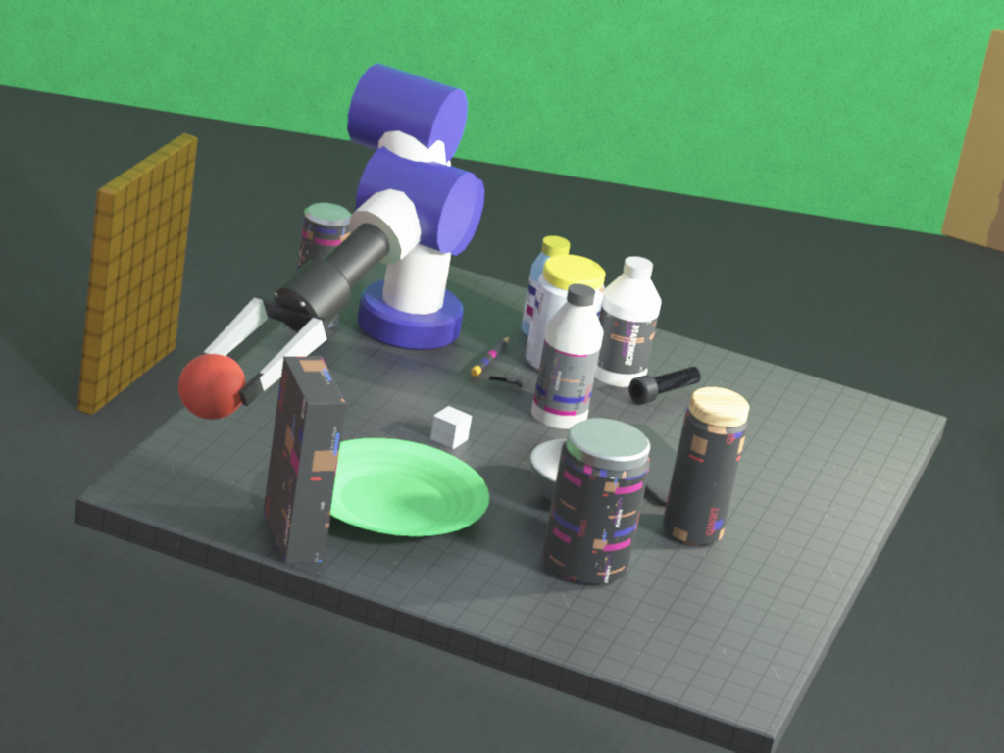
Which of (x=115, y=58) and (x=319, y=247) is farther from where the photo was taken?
(x=115, y=58)

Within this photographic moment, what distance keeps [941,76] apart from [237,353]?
69.69 inches

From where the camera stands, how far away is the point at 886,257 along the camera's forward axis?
5.709 m

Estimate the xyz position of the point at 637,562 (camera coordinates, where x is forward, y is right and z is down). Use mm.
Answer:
(2591, 133, 182)

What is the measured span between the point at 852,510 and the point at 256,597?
1.591 metres

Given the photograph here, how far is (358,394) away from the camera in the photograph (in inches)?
110.63

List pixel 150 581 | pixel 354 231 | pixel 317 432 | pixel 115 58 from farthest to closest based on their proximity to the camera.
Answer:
pixel 115 58 → pixel 150 581 → pixel 354 231 → pixel 317 432

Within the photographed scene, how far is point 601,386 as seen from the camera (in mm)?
2913

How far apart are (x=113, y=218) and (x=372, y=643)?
0.874 meters

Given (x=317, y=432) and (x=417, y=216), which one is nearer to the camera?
(x=317, y=432)

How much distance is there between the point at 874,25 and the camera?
565.2 centimetres

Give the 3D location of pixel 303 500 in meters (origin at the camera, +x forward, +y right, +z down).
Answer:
(2.461, -0.185, 0.116)

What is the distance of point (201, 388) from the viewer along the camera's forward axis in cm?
252.0

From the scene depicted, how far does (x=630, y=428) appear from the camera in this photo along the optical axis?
2529 mm

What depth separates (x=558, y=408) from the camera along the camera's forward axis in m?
2.802

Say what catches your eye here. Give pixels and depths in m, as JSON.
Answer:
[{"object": "bottle", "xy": [568, 361], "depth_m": 2.776}]

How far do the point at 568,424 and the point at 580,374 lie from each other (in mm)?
61

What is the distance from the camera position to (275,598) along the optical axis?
13.599ft
